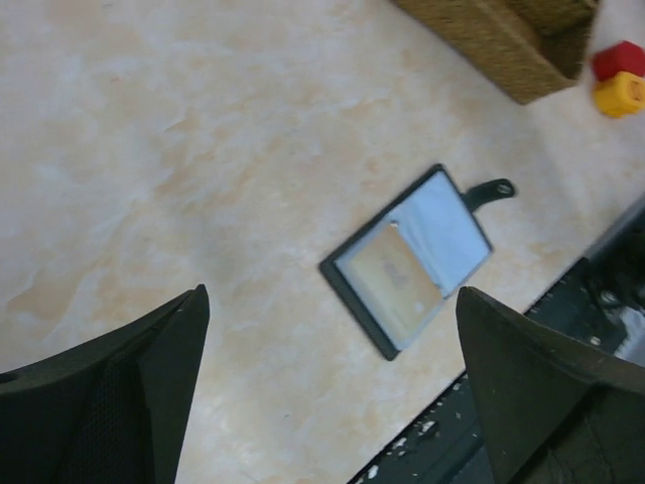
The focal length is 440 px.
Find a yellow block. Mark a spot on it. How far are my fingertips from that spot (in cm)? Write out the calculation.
Where the fingertips would meet: pixel (331, 298), depth ~ 14.9 cm
Yellow block: pixel (622, 93), depth ~ 49.7 cm
Ahead = object depth - fingertip depth = 49.7 - 14.9 = 34.8 cm
Right of the fingertips ~ 33.6 cm
Down from the fingertips ~ -19.1 cm
Distance = sqrt(ahead**2 + right**2 + down**2) = sqrt(34.8**2 + 33.6**2 + (-19.1)**2) = 52.0 cm
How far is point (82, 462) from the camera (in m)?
0.074
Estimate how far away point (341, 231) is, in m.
0.364
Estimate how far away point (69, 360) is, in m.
0.085
